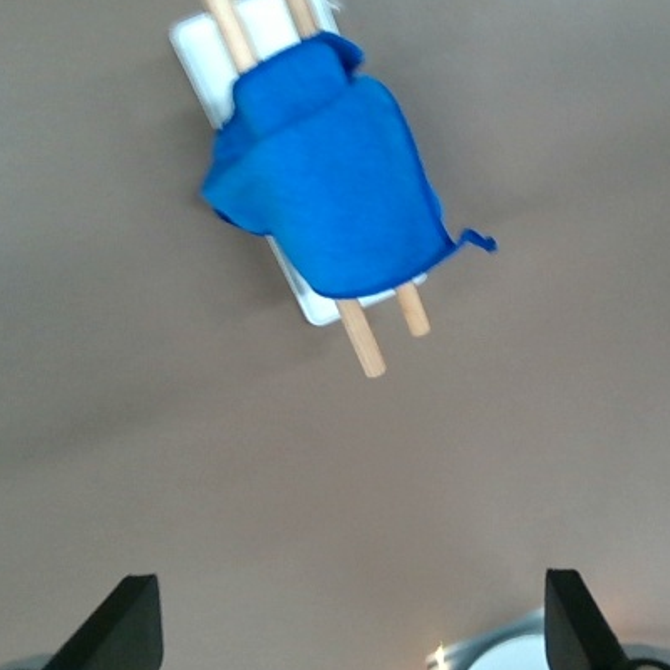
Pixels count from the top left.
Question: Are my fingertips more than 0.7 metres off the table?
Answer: Nope.

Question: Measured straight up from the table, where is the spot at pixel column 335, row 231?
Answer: 0.138 metres.

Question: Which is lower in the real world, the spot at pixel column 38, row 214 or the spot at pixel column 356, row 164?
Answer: The spot at pixel column 38, row 214.

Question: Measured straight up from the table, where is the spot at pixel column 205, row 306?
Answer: 0.000 metres.

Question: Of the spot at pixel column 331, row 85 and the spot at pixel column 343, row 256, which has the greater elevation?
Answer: The spot at pixel column 343, row 256.

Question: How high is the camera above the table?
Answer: 0.507 metres.

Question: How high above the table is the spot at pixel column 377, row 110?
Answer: 0.108 metres.

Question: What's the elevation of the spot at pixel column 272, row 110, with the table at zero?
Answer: 0.136 metres.

